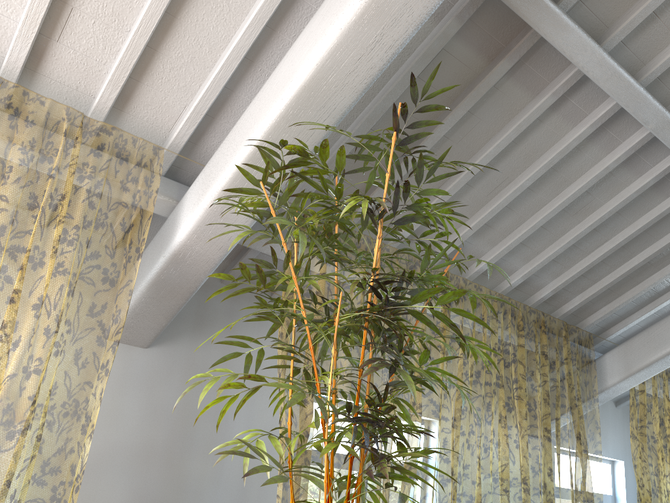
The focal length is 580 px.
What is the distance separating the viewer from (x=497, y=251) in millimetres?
4479

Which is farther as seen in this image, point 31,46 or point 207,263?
point 207,263

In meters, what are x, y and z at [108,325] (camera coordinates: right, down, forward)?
(-3.54, 1.16, 9.07)

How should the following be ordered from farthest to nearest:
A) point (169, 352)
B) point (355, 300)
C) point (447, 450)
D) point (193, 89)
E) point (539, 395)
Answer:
point (539, 395) → point (355, 300) → point (447, 450) → point (169, 352) → point (193, 89)

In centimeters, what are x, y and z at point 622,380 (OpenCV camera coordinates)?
(268, 120, 540)

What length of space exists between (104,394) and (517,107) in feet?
10.1

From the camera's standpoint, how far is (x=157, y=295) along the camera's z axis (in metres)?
3.38

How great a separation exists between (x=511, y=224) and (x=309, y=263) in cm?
267

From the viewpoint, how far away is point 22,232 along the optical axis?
919 cm

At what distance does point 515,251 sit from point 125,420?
3094 millimetres

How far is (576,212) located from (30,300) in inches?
315

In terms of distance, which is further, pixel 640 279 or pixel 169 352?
pixel 640 279

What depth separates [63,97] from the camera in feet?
9.81

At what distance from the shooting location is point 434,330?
1.96m

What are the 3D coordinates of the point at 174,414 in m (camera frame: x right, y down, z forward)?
(-1.04, 1.06, 3.77)

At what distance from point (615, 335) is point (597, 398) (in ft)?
13.9

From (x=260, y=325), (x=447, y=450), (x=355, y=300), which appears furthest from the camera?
(x=355, y=300)

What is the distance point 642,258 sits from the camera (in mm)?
4889

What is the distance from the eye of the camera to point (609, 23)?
321cm

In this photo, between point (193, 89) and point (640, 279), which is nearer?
point (193, 89)

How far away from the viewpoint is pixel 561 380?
9503 mm

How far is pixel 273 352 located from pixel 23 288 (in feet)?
20.6

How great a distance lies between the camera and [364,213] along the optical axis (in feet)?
6.69
